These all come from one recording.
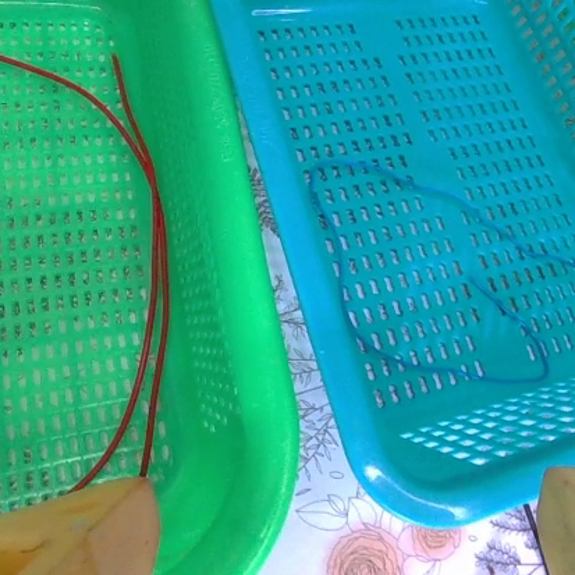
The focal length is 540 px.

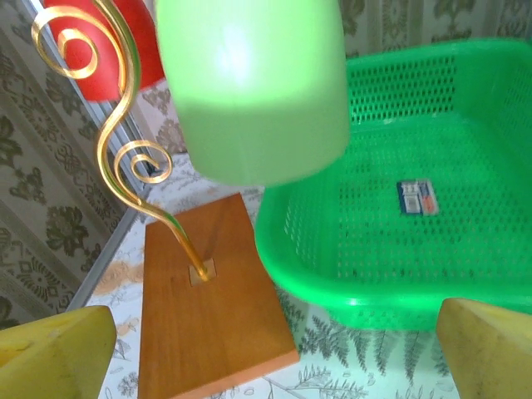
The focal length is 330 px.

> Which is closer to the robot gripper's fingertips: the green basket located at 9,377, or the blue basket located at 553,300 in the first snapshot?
green basket
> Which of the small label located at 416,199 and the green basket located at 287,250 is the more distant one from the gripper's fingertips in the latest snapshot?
small label
